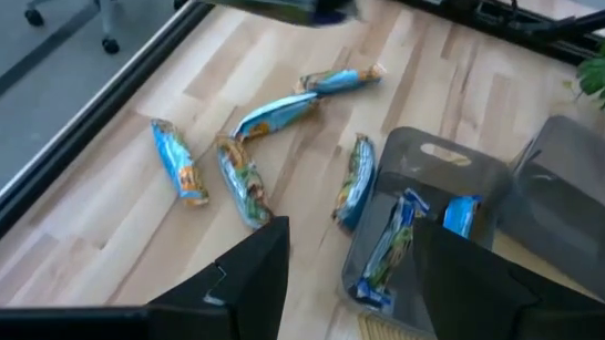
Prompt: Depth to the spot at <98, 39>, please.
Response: About 164.9 cm from the camera.

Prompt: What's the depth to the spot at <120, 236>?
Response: Close to 39.1 cm.

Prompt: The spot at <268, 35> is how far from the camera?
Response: It's about 55.0 cm away.

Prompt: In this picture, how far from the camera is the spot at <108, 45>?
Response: About 158.5 cm from the camera.

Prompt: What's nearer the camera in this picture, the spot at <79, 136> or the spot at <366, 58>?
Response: The nearer one is the spot at <79, 136>.

